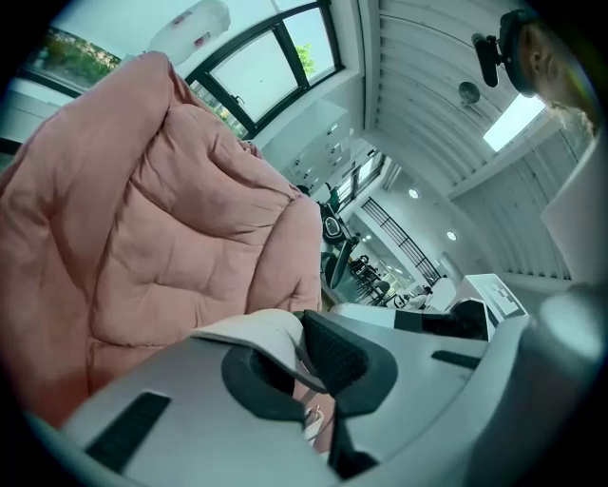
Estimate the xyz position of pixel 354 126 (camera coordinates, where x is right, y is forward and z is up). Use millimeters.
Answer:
(917, 2072, 2065)

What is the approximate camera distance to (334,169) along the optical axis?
1988 mm

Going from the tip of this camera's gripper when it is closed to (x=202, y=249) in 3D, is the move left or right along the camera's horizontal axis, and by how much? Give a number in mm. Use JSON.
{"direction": "left", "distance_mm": 247}

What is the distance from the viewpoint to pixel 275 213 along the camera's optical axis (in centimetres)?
42.1

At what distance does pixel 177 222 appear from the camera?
256mm

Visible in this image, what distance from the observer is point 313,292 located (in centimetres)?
42.7

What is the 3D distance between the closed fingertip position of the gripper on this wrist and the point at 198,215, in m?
0.310

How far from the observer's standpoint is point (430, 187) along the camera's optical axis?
1.907 m

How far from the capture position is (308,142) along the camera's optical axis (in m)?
1.277

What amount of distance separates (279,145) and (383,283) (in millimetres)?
3902

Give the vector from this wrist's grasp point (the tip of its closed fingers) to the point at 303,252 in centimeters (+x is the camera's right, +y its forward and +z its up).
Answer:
(-0.6, 33.0, 2.3)

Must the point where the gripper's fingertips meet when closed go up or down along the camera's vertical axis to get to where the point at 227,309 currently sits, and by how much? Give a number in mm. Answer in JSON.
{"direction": "down", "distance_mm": 124}

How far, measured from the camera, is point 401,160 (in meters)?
2.083

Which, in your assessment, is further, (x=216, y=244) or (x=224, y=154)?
(x=216, y=244)

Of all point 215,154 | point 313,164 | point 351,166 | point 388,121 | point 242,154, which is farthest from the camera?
point 351,166

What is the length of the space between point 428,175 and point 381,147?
0.998 m

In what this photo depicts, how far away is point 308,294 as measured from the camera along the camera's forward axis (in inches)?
16.33

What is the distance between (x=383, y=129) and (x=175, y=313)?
3.457m

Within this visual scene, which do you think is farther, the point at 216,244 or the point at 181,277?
the point at 216,244

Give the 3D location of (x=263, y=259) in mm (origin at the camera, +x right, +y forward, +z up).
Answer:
(-116, 417, -49)

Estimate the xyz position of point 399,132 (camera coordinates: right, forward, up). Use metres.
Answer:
(1.671, 1.869, 1.907)

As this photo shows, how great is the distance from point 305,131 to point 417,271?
595.9cm

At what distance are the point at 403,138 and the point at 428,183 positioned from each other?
0.898m

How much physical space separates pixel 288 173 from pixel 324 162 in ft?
1.821

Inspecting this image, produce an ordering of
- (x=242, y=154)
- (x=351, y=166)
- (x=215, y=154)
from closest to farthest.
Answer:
(x=215, y=154), (x=242, y=154), (x=351, y=166)

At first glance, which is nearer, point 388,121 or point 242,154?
point 242,154

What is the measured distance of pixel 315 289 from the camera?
435mm
